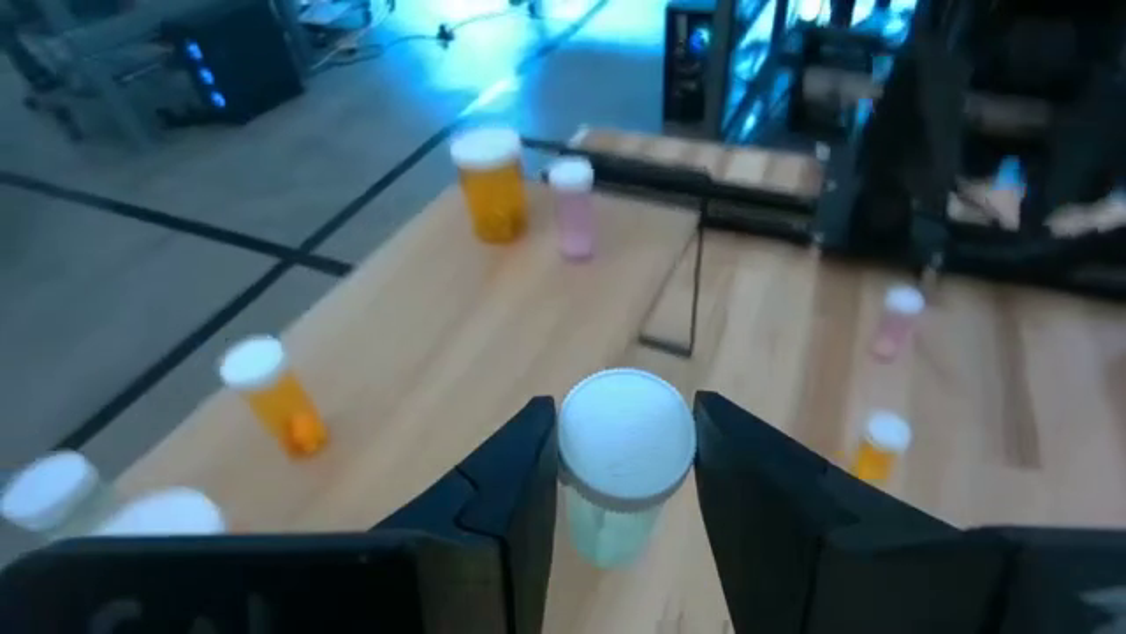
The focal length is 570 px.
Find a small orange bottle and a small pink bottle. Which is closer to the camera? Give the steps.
Small orange bottle: pixel (255, 372), depth ≈ 23.9 cm
Small pink bottle: pixel (569, 173), depth ≈ 33.8 cm
Comparison: 23.9 < 33.8
Closer: small orange bottle
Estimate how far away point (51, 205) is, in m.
2.45
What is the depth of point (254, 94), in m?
3.02
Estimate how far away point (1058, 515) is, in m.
0.38
